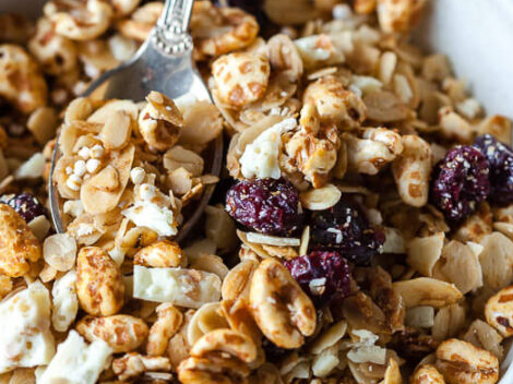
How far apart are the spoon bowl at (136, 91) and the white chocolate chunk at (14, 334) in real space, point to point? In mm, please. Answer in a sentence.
The segment joining the spoon bowl at (136, 91) and the white chocolate chunk at (14, 334) has a length of 73 mm.
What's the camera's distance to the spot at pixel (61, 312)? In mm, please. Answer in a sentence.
The distance from the camera to the spot at pixel (61, 312) is 313 mm.
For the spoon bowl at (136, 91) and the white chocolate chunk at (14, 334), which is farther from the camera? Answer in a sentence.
Between the spoon bowl at (136, 91) and the white chocolate chunk at (14, 334), the one lying at greater depth is the spoon bowl.
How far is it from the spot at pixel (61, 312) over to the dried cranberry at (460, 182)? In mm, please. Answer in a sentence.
The distance of the spot at pixel (61, 312) from the dried cranberry at (460, 182) is about 93 mm.
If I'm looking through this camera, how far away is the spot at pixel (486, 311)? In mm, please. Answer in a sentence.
The estimated depth of the spot at pixel (486, 311) from the camera is 333 mm.
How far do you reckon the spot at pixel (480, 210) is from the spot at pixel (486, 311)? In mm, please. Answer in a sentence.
The real-world distance between the spot at pixel (480, 210) and the spot at pixel (486, 311) is approximately 24 mm.
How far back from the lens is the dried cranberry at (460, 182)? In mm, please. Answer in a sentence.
Along the camera's viewing axis, the dried cranberry at (460, 182) is 334 mm out.
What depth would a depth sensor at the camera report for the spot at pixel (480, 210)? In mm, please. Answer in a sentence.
The camera is separated from the spot at pixel (480, 210) by 343 mm.
